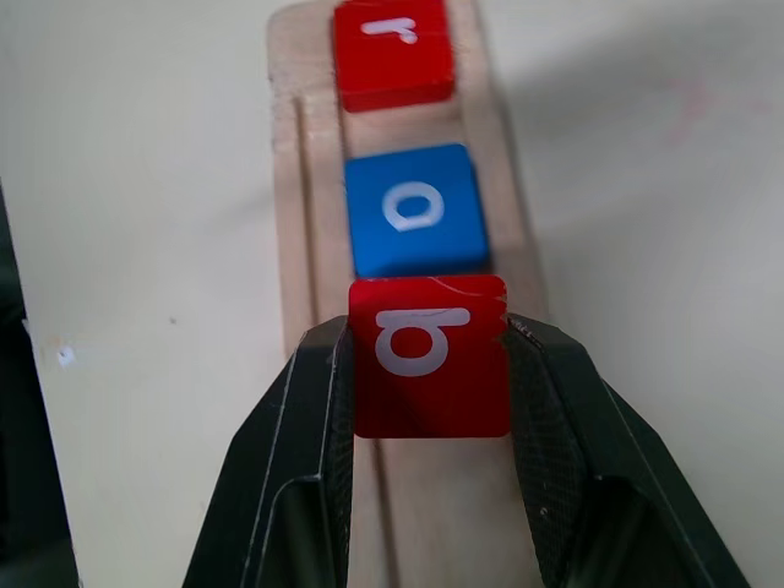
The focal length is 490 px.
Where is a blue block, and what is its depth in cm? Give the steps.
Pixel: (414, 207)
Endpoints: (350, 223), (481, 205)
Span in pixels = sqrt((481 - 350)**2 + (223 - 205)**2) = 132 px
True span ~ 3.4 cm
Depth = focal length * true span / span in pixels = 490 * 3.4 / 132 = 12.6 cm
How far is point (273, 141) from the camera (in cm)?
15.8
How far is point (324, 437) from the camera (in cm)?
6.4
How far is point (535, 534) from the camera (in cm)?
7.5
